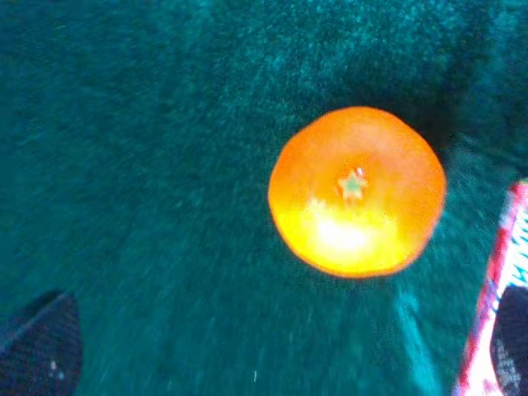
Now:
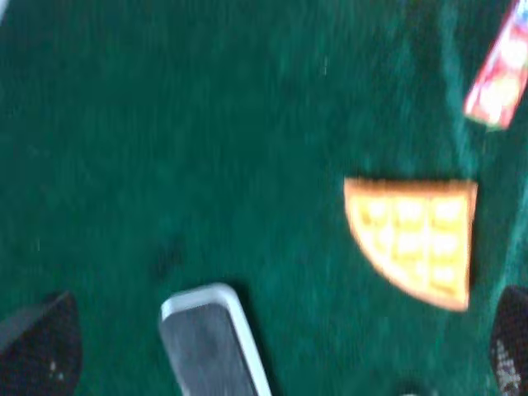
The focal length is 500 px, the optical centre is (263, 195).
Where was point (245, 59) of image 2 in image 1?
[145, 378]
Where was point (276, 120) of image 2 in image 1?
out of view
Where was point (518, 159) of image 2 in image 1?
out of view
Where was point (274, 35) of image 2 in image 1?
[181, 344]
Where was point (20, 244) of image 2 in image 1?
out of view
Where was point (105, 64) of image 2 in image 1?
out of view
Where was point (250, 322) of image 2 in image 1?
out of view
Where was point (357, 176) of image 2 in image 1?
out of view
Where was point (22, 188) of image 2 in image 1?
out of view
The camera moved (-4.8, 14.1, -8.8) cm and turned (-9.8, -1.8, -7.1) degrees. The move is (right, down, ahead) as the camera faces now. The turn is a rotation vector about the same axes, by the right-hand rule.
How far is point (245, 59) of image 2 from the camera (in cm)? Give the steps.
Same point in image 1: (145, 378)
Lens distortion: small
With the camera's turn undone = (145, 378) rotated by (9.8, 1.8, 7.1) degrees = (151, 271)
Parallax in y = 271 - 59 = 212 px
Pixels from centre = 271 - 195 = 76 px
Depth = (focal length * move down - pixels from centre * move ahead) / parallax = (500 * 14.1 - 76 * (-8.8)) / 212 = (7050 - (-668.8)) / 212 = 7718.8 / 212 = 36.4 cm
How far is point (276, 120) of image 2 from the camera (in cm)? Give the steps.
Same point in image 1: out of view, so can't triangulate
Depth ≈ 36.9 cm
